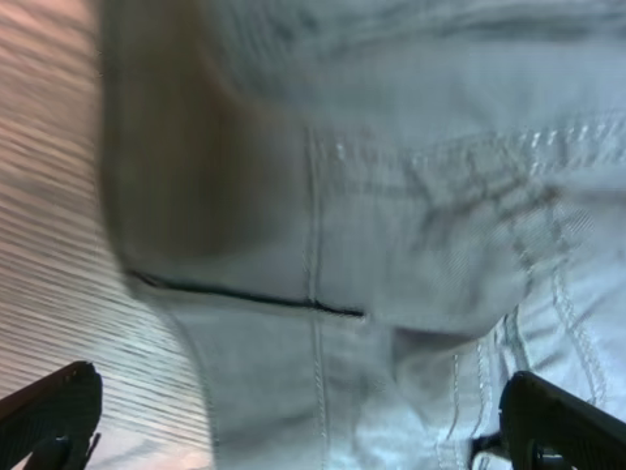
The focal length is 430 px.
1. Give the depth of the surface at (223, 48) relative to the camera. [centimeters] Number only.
13
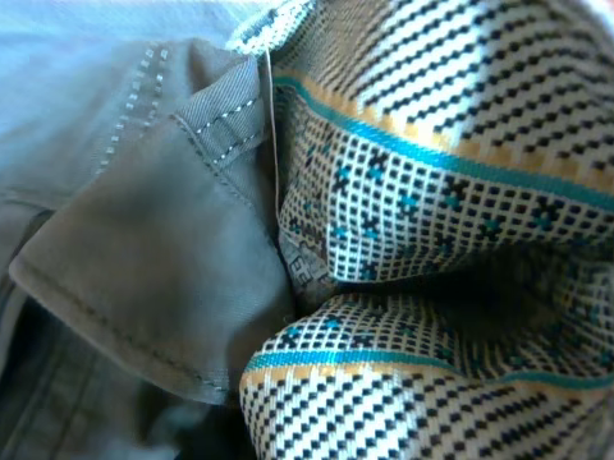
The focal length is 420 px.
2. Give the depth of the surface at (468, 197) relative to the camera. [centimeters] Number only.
7
